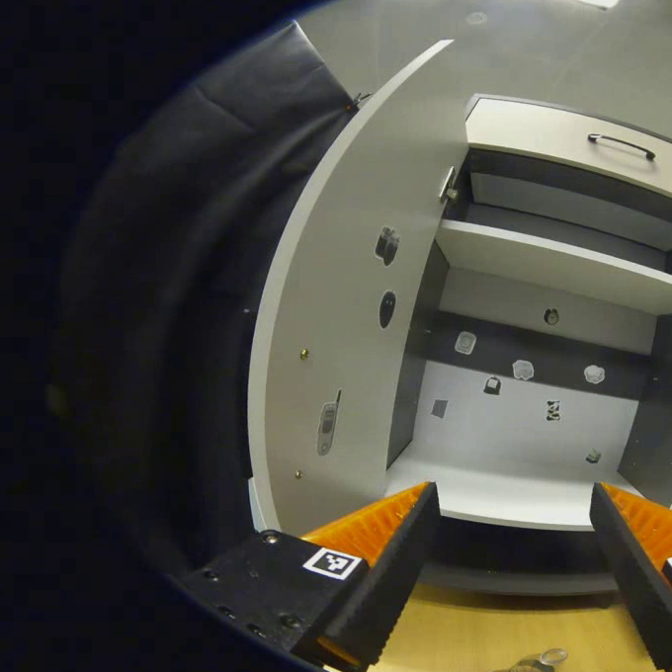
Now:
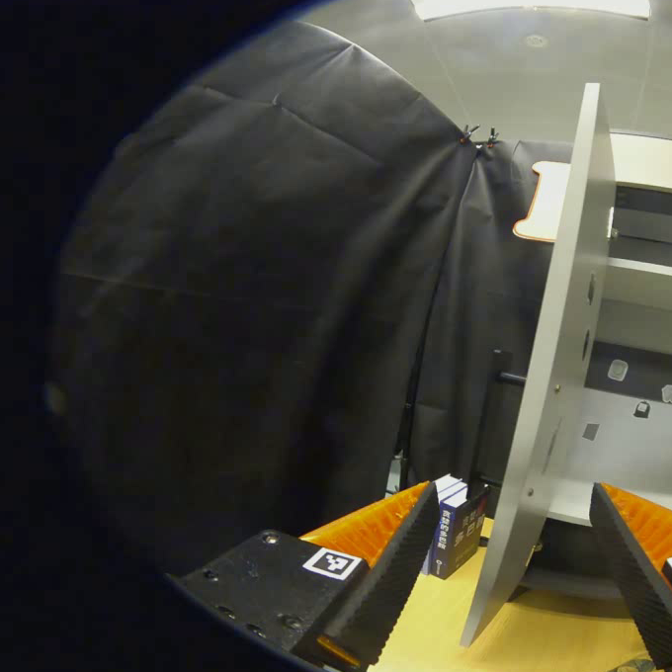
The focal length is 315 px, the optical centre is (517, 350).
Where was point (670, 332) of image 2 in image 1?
[522, 305]
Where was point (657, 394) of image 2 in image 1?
[508, 370]
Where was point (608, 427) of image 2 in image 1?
[457, 404]
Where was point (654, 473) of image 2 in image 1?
[513, 455]
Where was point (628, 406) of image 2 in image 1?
[477, 382]
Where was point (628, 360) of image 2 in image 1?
[477, 332]
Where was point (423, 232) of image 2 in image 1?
[283, 199]
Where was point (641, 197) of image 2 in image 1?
[498, 160]
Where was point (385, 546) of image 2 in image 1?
on the gripper
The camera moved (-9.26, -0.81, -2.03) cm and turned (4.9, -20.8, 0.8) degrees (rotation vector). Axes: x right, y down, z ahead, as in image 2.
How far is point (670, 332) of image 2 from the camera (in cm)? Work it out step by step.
Same point in image 1: (522, 305)
Lens distortion: too large to triangulate
Estimated depth ≈ 63.1 cm
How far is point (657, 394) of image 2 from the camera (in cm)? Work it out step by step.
Same point in image 1: (508, 370)
Lens distortion: too large to triangulate
Estimated depth ≈ 63.0 cm
